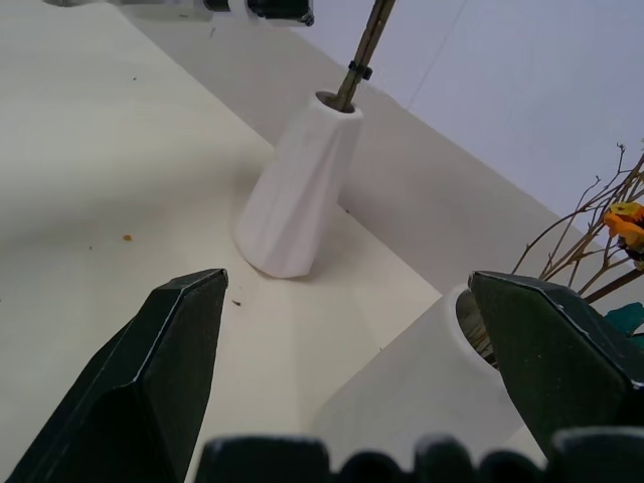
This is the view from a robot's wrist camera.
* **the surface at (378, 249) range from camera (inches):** 17.5
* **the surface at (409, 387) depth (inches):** 7.2
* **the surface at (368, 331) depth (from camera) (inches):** 13.5
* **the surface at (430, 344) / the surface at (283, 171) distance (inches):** 6.6
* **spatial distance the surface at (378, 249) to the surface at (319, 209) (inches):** 6.4
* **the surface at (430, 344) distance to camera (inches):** 7.0
